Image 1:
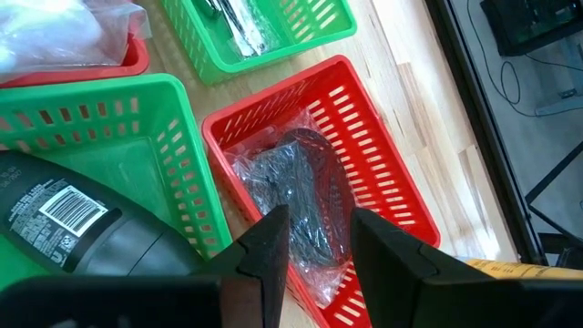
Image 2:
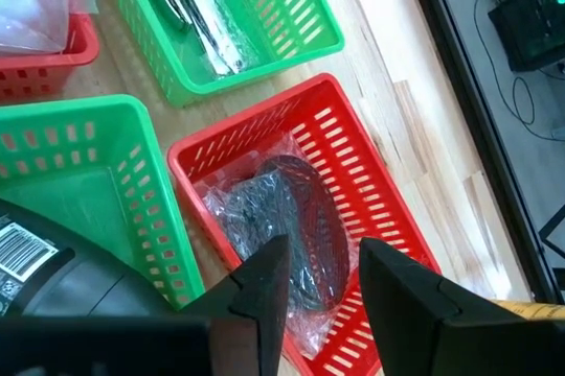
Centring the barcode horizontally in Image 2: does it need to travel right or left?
right
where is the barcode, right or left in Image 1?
left
